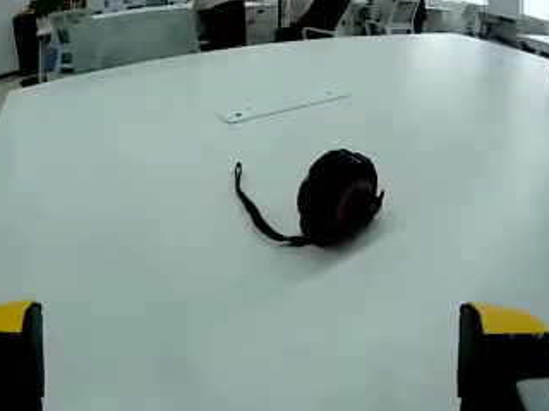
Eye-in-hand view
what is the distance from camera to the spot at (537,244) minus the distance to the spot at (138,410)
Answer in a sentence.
Along the viewing axis, the spot at (537,244) lies beyond the spot at (138,410) by 134 mm.
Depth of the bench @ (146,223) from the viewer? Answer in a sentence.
By my estimate, the bench @ (146,223) is 399 mm from the camera.
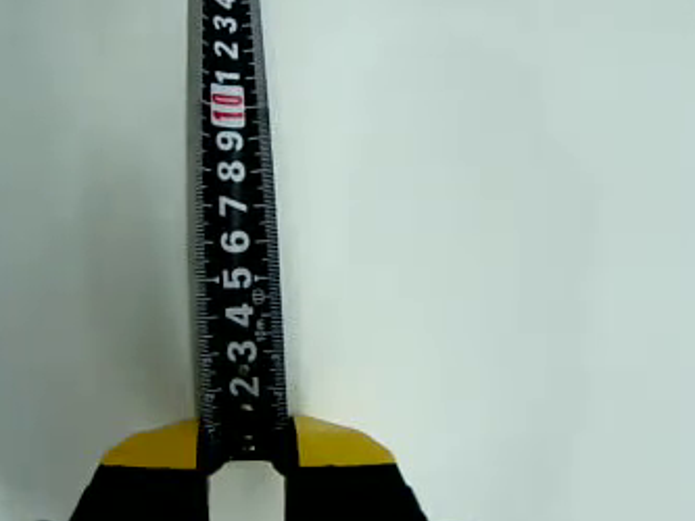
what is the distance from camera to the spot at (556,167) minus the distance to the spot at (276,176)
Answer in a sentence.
Along the viewing axis, the spot at (556,167) lies beyond the spot at (276,176) by 22 mm.
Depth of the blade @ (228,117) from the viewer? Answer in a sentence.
By my estimate, the blade @ (228,117) is 118 mm from the camera.
